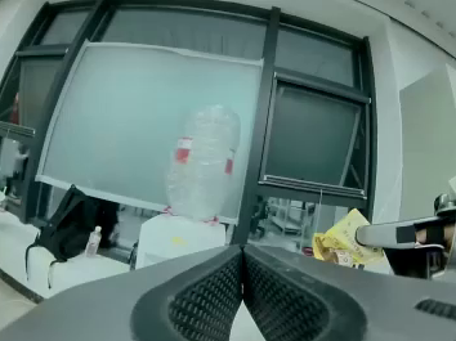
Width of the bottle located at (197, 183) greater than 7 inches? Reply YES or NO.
YES

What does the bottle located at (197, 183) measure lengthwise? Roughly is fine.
Around 18 inches, longest side.

